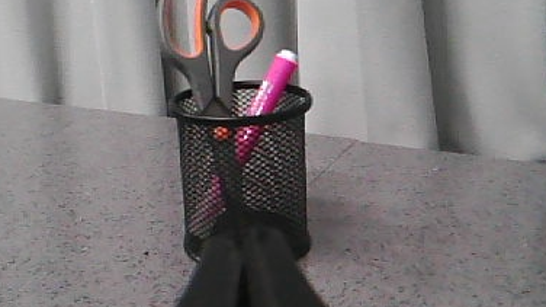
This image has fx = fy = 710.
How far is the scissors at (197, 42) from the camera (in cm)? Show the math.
True size ~ 5.9 cm
Opposite edges: (160, 27), (241, 61)
Size in pixels = sqrt((241 - 160)**2 + (61 - 27)**2) = 88 px
Depth = focal length * true size / size in pixels = 710 * 5.9 / 88 = 47.6 cm
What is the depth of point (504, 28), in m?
0.614
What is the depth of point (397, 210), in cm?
50.3
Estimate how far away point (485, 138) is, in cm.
65.2
